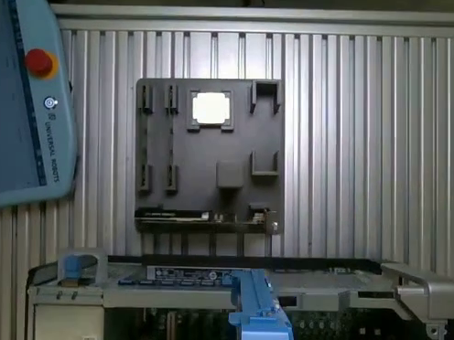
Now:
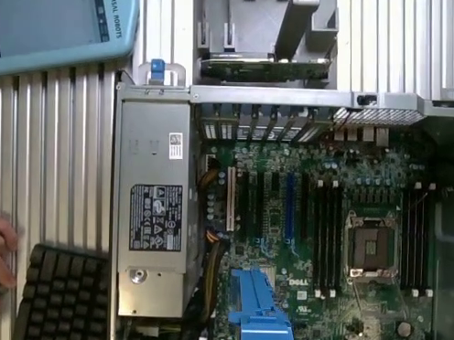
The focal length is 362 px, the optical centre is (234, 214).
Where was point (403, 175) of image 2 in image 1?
[348, 315]
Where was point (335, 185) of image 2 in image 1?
hidden
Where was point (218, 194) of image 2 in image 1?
[158, 337]
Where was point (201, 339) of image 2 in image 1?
out of view
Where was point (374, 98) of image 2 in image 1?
[294, 299]
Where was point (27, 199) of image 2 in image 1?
out of view
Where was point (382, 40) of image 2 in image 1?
[330, 172]
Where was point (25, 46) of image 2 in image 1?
out of view
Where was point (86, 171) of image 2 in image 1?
hidden
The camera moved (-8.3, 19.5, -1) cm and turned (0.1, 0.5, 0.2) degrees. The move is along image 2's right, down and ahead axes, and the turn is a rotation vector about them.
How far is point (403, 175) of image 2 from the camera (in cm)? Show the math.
Match in image 1: (348, 315)
Lens distortion: small
Corrected for the turn = (348, 315) rotated by (-0.1, -0.5, -0.2) degrees = (345, 315)
Disparity in y = 315 - 175 = 140 px
Pixels from centre = 315 - 214 = 101 px
Depth = (focal length * move down - pixels from centre * move ahead) / disparity = (362 * 19.5 - 101 * (-1)) / 140 = (7059 - (-101)) / 140 = 7160 / 140 = 51.1 cm
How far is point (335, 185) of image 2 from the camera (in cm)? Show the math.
Match in image 1: hidden, so can't triangulate
Depth: about 48.2 cm
